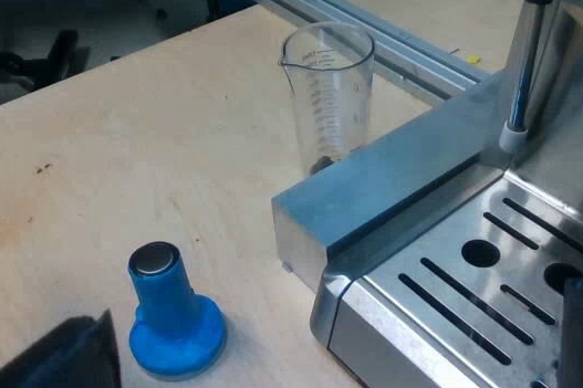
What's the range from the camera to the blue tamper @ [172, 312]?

I'd estimate 13.3 in.

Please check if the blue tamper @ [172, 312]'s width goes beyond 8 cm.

no

